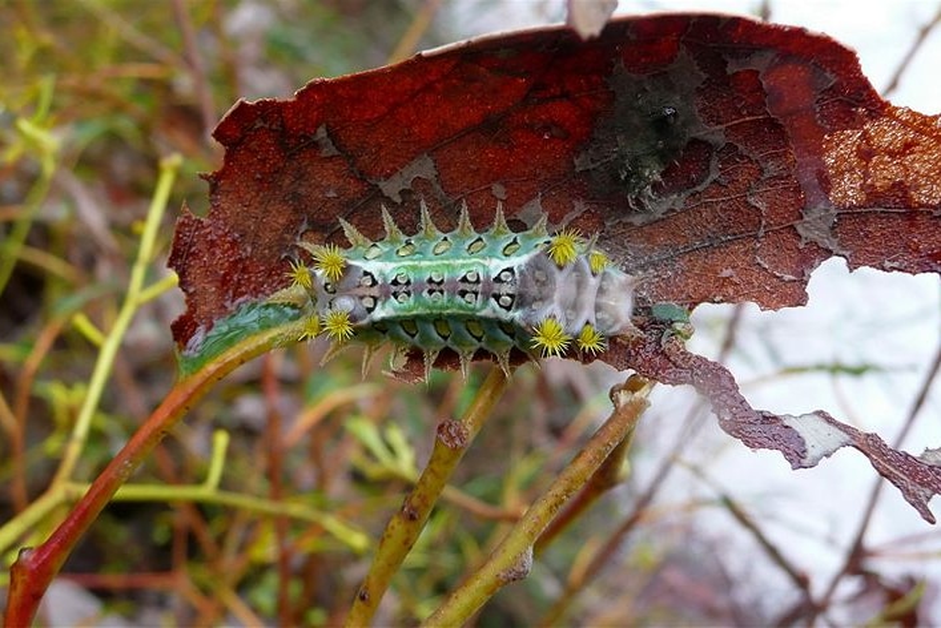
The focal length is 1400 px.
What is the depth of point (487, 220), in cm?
9.4
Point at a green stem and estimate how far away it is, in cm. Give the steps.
Pixel: (119, 322)
Opposite edges: (63, 482), (177, 155)
Size in pixels = √((177 − 63)² + (482 − 155)²) = 346 px
Actual size ≈ 3.2 cm
Distance = focal length × actual size / size in pixels = 1400 × 3.2 / 346 = 12.9 cm
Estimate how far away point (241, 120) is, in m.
0.091
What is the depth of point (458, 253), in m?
0.095
